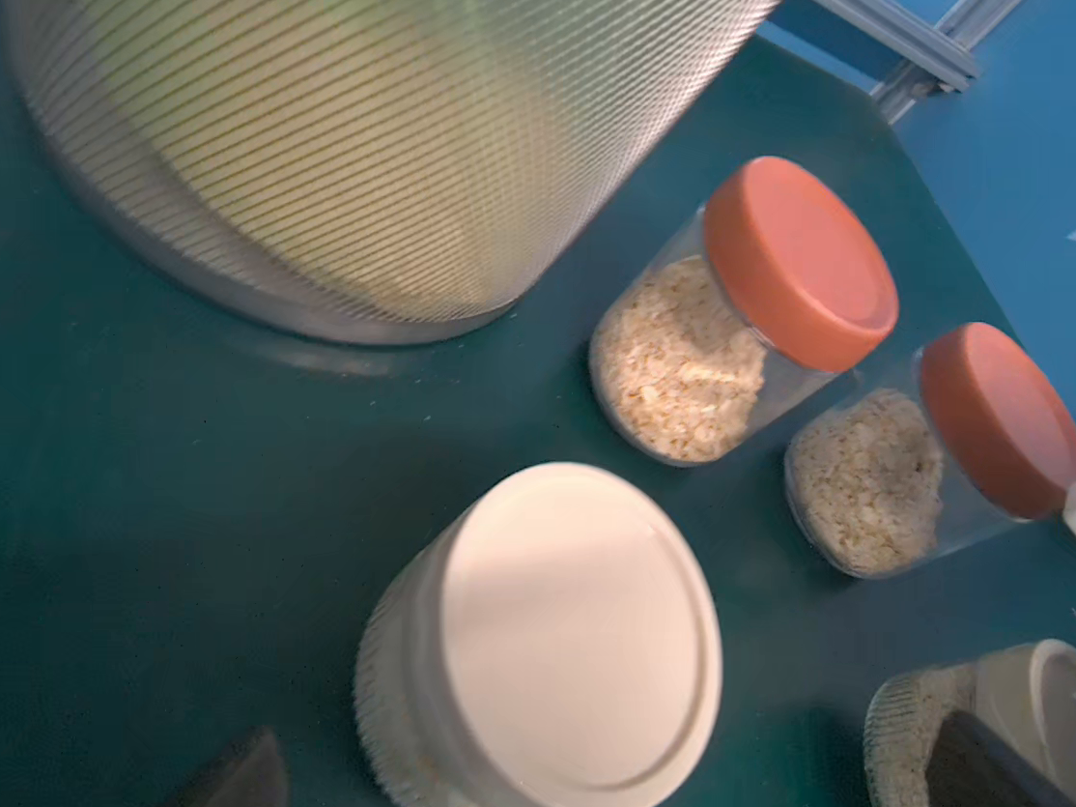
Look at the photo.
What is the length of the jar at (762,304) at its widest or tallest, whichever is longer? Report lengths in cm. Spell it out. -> twelve centimetres
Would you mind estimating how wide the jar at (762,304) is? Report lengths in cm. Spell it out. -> eight centimetres
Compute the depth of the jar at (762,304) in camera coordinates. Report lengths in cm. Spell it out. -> twenty-two centimetres
